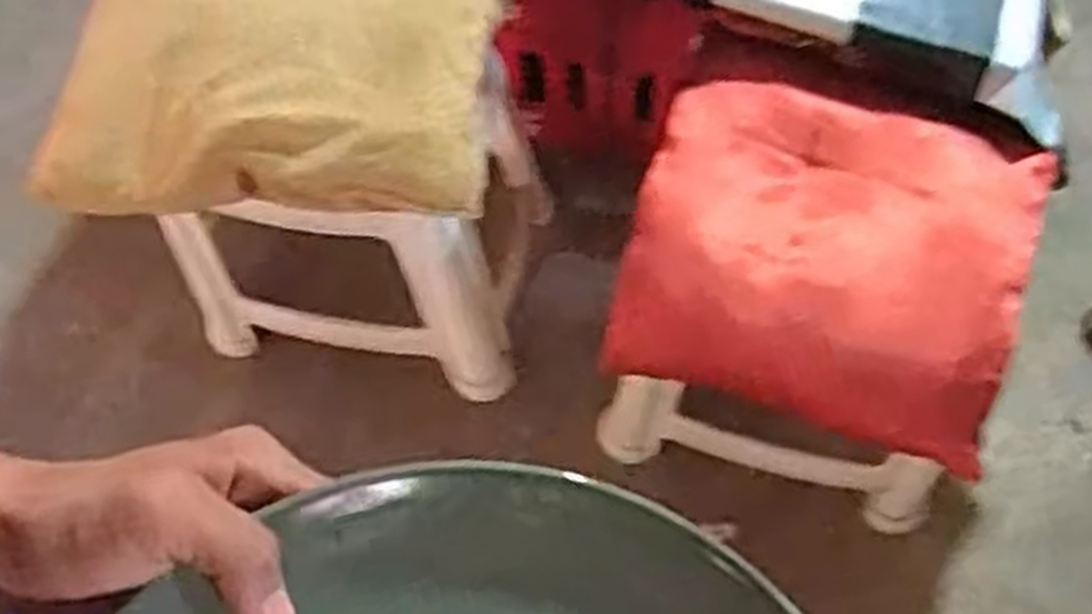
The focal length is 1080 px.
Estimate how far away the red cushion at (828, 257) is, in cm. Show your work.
Opposite edges: (634, 214), (1020, 320)
Real size ≈ 35.6 cm
Size in the image = sqrt((1020 - 634)^2 + (320 - 214)^2) = 400 px
Depth = focal length * real size / size in the image = 1080 * 35.6 / 400 = 96.1 cm
